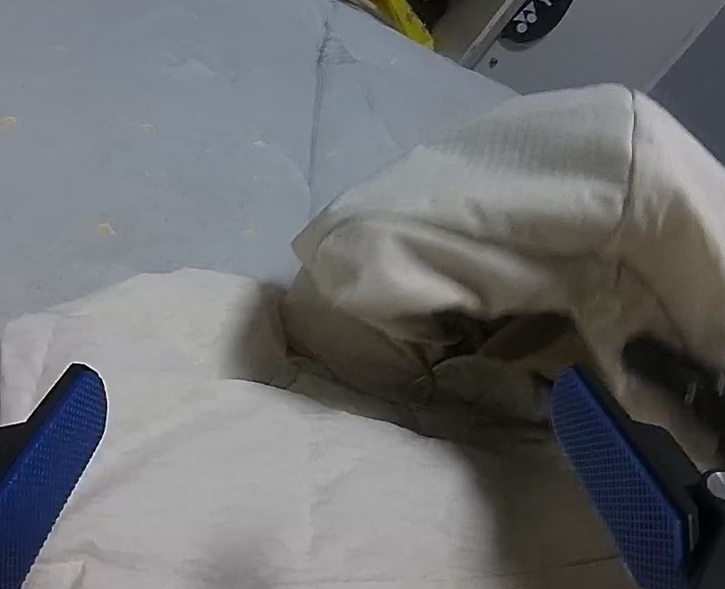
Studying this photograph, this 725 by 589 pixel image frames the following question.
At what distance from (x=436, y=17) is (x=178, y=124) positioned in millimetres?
1548

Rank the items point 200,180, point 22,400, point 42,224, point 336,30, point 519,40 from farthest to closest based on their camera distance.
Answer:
point 519,40
point 336,30
point 200,180
point 42,224
point 22,400

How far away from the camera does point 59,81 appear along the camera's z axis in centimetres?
39.7

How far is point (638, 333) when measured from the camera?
201 millimetres

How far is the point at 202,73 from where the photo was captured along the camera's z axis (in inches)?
20.01

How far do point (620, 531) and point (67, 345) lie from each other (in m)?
0.260

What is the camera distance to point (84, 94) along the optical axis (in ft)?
1.327

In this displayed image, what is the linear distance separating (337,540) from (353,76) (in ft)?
1.918

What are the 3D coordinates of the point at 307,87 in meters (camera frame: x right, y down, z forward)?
(-0.063, -0.238, 0.600)

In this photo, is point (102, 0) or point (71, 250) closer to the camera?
point (71, 250)

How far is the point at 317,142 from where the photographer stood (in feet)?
1.785

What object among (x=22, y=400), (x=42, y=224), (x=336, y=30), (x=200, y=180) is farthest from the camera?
(x=336, y=30)

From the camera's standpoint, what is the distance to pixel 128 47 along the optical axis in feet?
1.545

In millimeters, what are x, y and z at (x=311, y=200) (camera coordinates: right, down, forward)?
(-46, -84, 486)

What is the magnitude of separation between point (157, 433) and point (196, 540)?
6.0 cm

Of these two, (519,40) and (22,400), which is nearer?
(22,400)

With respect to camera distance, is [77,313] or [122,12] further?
[122,12]

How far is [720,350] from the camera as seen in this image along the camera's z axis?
181 mm

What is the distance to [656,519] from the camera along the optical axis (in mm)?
73

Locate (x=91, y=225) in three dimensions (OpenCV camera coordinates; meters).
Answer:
(-0.187, -0.044, 0.345)

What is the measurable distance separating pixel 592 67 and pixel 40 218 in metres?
2.268

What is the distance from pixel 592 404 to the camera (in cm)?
10.0

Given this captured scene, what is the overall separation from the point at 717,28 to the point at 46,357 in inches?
102.30
